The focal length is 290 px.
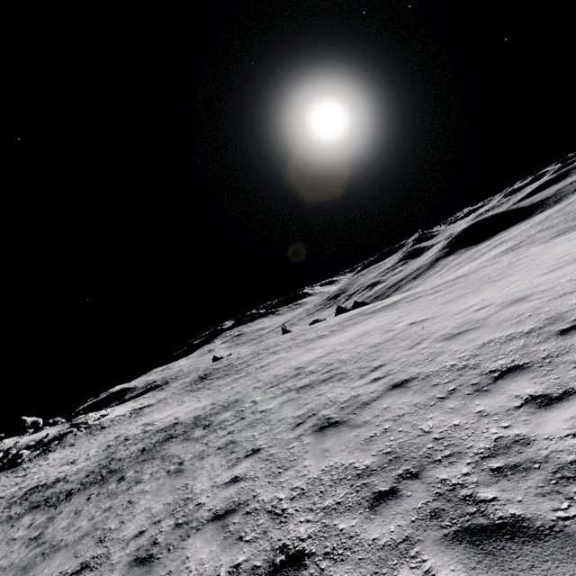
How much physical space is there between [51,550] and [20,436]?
2039 inches

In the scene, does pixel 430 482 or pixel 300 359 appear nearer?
pixel 430 482

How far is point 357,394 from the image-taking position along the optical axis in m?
7.16

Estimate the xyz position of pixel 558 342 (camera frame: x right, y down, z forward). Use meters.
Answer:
(4.28, 0.86, 4.56)

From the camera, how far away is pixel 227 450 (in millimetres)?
8500

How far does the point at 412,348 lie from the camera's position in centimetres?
845

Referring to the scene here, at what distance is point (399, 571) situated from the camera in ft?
8.45

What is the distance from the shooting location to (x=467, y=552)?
2.40 m

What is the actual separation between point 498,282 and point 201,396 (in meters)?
22.5

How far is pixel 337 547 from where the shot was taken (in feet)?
10.4

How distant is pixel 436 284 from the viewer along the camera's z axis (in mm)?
22438

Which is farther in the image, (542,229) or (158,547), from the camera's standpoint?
(542,229)

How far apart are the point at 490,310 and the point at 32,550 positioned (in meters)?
15.4

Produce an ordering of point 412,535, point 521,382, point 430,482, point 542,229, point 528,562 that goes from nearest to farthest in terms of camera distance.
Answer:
point 528,562 → point 412,535 → point 430,482 → point 521,382 → point 542,229

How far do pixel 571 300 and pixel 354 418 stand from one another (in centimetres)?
494

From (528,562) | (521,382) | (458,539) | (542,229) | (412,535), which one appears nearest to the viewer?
(528,562)

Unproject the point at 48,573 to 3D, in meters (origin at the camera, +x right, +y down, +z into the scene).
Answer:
(-5.59, 6.66, 6.71)

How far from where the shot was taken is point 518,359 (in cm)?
472

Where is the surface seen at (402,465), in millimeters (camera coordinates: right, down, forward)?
(1533, 2375, 3848)

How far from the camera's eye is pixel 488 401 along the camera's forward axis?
412 cm

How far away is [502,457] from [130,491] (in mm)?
11040

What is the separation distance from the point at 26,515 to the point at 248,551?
16.8 meters

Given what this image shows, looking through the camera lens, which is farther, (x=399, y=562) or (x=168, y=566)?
(x=168, y=566)
